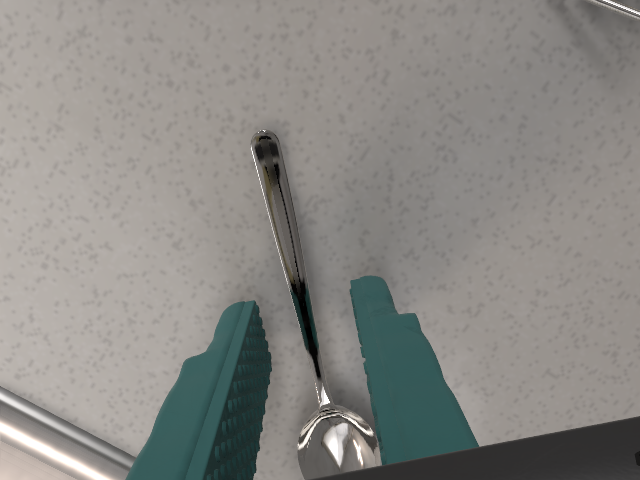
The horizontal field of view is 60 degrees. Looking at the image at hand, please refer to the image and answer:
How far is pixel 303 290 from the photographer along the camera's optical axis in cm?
18.0

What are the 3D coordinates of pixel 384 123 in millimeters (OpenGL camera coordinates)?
(20, 37, -175)

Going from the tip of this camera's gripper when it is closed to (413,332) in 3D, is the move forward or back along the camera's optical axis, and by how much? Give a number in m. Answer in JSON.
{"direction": "back", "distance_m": 0.052}

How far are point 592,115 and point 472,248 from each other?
2.20 inches

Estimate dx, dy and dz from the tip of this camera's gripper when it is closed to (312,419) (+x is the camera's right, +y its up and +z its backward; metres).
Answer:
(0.001, -0.035, -0.008)

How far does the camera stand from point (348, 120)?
175 millimetres

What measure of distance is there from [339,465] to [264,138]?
12.1 cm

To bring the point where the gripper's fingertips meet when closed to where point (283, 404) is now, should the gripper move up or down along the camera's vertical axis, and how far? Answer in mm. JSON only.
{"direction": "down", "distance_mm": 32}

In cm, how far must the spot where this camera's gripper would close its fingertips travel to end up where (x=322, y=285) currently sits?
1.4

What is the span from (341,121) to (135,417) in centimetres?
12.8

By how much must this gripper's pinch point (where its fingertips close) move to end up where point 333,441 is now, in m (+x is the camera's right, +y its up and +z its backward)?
(0.008, -0.046, -0.018)

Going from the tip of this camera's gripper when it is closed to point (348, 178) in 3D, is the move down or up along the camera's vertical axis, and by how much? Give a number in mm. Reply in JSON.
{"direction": "up", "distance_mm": 47}

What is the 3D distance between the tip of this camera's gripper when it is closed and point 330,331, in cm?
1.2

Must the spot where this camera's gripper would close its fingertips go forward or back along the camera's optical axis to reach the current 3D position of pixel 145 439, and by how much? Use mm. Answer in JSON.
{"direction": "forward", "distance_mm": 19}

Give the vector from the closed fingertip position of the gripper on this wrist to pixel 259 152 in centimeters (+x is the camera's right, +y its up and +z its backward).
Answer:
(-1.6, 5.5, 0.9)

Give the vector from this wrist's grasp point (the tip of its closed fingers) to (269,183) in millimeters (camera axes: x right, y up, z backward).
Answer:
(-13, 45, 7)

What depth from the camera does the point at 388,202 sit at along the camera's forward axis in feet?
0.596

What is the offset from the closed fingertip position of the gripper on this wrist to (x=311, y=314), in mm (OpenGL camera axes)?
(1, 3, 3)

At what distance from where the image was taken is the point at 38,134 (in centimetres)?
17.5

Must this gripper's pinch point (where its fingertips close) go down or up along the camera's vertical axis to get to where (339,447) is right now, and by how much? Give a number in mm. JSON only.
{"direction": "down", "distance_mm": 48}
